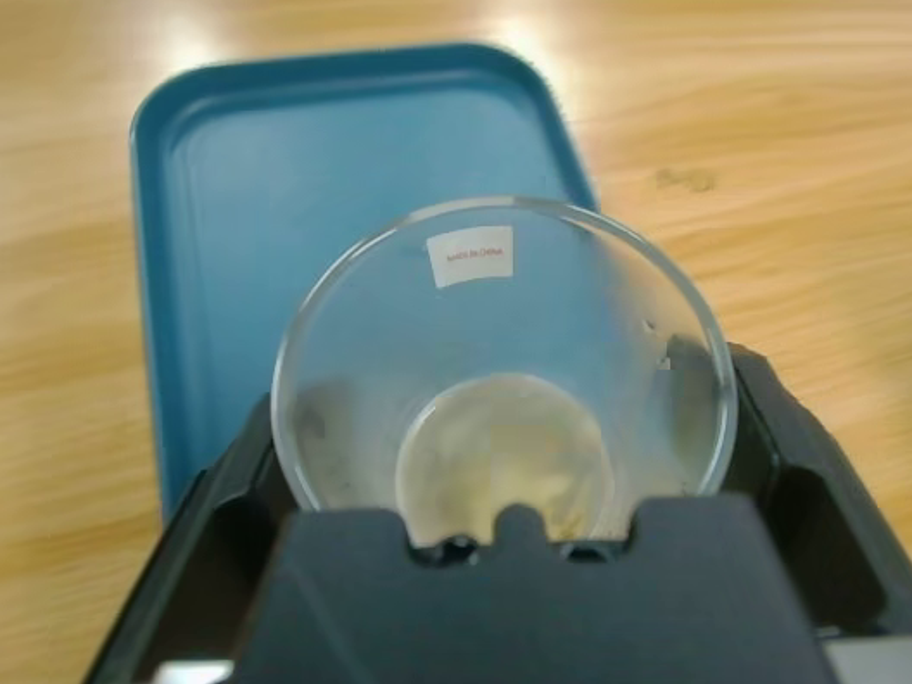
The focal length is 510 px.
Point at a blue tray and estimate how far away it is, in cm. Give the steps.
Position in the image: (270, 163)
Endpoints: (143, 315), (506, 53)
Apparent size = √((506 − 143)² + (315 − 53)²) = 448 px
Real size ≈ 18.5 cm
Depth = focal length × real size / apparent size = 510 × 18.5 / 448 = 21.1 cm
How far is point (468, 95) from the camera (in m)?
0.23
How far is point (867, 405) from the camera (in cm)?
20.8
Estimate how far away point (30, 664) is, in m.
0.14
